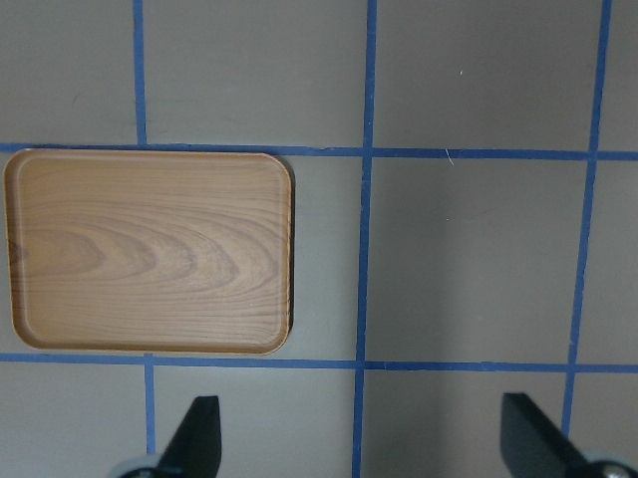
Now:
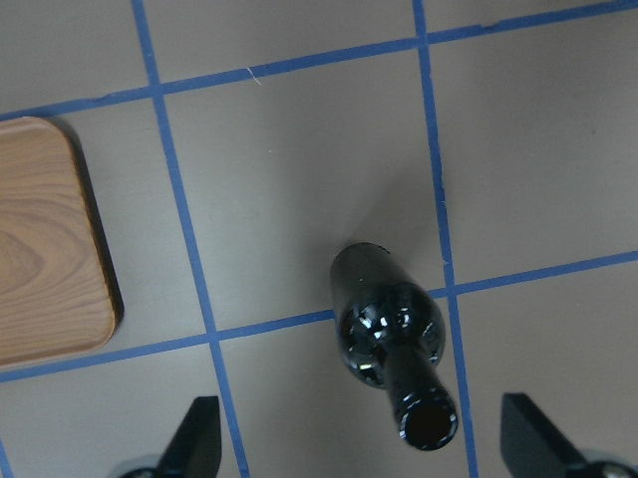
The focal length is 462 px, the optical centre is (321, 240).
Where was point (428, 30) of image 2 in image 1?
[599, 148]
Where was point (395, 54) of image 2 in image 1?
[568, 162]
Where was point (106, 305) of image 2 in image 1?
[281, 319]
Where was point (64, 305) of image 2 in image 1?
[244, 311]
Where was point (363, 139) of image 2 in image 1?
[526, 225]
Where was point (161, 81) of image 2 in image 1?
[373, 145]
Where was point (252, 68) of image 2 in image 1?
[449, 150]
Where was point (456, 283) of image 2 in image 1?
[577, 362]
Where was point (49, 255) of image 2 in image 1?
[244, 267]
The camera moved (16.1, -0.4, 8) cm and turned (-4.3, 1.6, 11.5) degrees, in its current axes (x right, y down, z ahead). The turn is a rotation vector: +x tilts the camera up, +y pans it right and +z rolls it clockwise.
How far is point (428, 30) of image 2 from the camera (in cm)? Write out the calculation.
Match in image 1: (599, 148)
Lens distortion: small
With the camera's turn undone = (599, 148) rotated by (4.3, -1.6, -11.5) degrees = (560, 60)
Disparity in x = 560 - 428 = 132 px
Pixels from centre = 560 - 321 = 239 px
Depth = (focal length * move right - pixels from centre * move ahead) / disparity = (462 * 16.1 - 239 * 8) / 132 = (7438.2 - 1912) / 132 = 5526.2 / 132 = 41.9 cm
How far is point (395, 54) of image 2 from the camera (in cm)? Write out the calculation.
Match in image 1: (568, 162)
Lens distortion: small
With the camera's turn undone = (568, 162) rotated by (4.3, -1.6, -11.5) degrees = (532, 80)
Disparity in x = 532 - 395 = 137 px
Pixels from centre = 532 - 321 = 211 px
Depth = (focal length * move right - pixels from centre * move ahead) / disparity = (462 * 16.1 - 211 * 8) / 137 = (7438.2 - 1688) / 137 = 5750.2 / 137 = 42.0 cm
